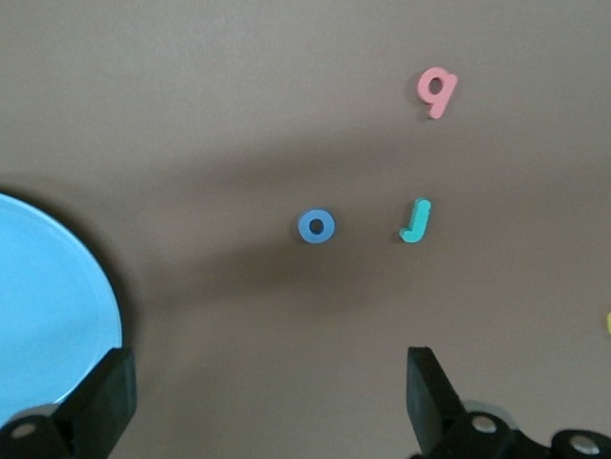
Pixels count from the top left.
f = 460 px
from the fingertips, is the blue plate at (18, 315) under 10 centimeters away
(Y/N)
N
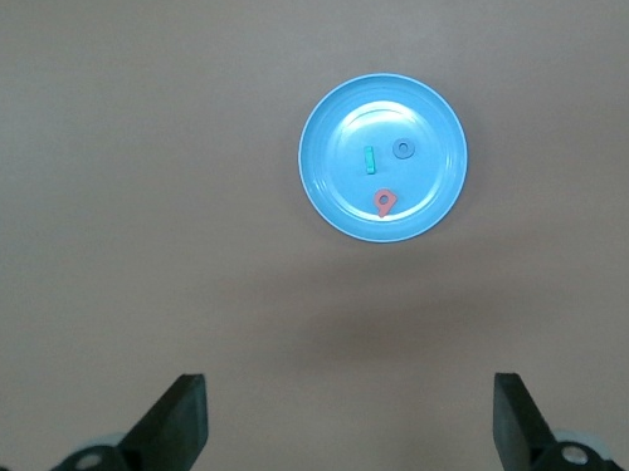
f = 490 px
from the fingertips, is the blue plate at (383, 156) under 70 centimeters away
(Y/N)
Y
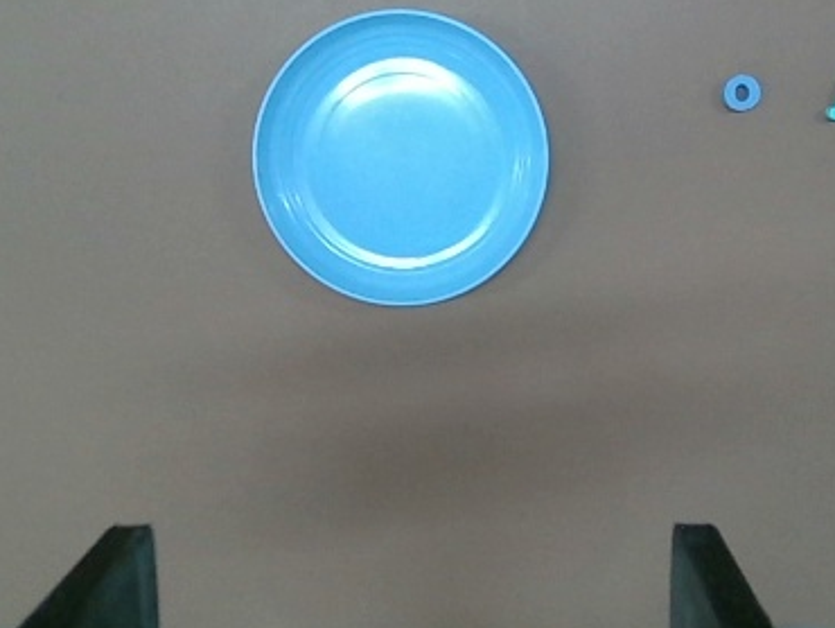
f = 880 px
from the fingertips, is the blue plate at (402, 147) under 88 centimeters away
(Y/N)
Y
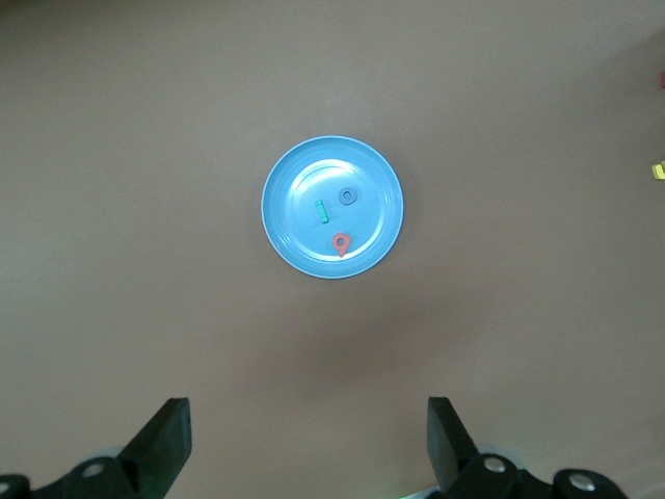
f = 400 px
from the fingertips, is the blue plate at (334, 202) under 24 centimeters away
(Y/N)
N
